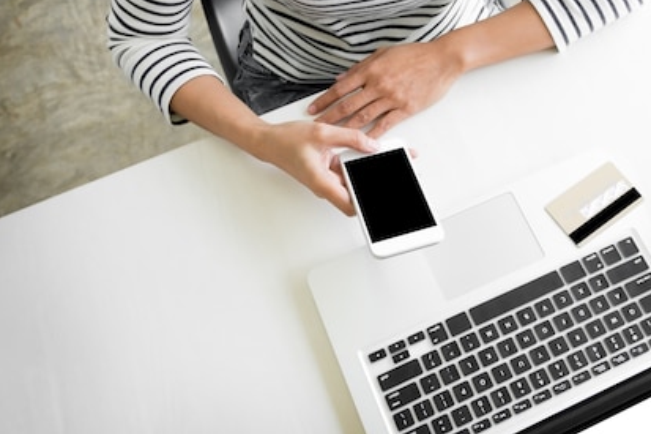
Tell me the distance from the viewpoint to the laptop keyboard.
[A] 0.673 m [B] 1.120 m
B
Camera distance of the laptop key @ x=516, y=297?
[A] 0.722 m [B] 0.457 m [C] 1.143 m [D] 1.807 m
C
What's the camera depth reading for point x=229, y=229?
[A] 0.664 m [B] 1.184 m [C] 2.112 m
B
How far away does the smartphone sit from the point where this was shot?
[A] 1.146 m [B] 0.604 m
A
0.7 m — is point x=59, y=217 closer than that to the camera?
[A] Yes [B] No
B
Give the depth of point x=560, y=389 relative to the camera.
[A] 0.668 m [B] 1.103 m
B
